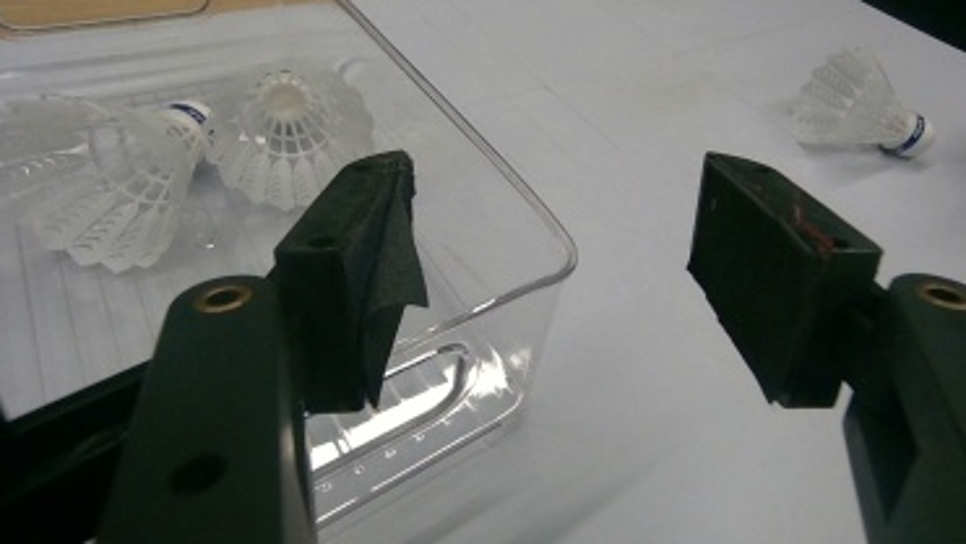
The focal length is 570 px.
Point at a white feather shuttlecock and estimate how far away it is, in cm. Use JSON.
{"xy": [97, 186], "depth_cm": 22.5}
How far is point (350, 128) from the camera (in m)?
0.248
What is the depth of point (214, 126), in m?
0.239
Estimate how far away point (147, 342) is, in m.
0.193
